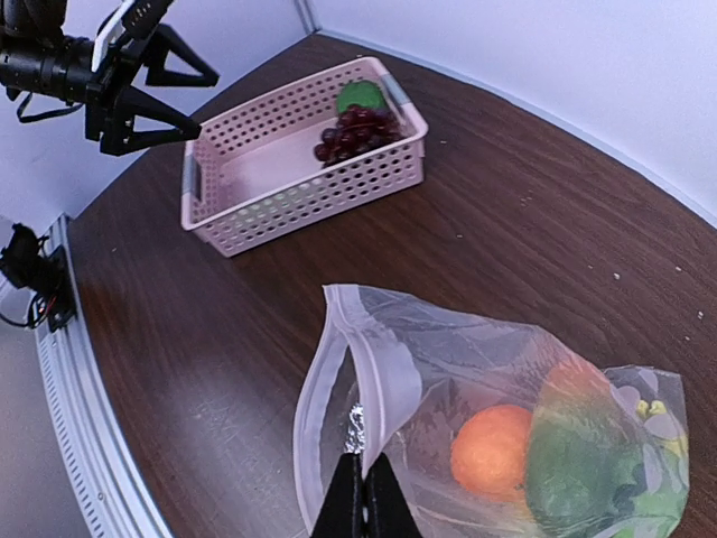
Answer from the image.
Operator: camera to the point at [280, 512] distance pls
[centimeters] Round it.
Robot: 30
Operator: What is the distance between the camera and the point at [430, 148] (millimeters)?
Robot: 485
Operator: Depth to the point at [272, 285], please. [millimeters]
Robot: 432
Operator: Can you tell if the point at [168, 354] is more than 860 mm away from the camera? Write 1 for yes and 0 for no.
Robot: 0
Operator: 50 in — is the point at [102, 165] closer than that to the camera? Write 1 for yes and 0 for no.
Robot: 1
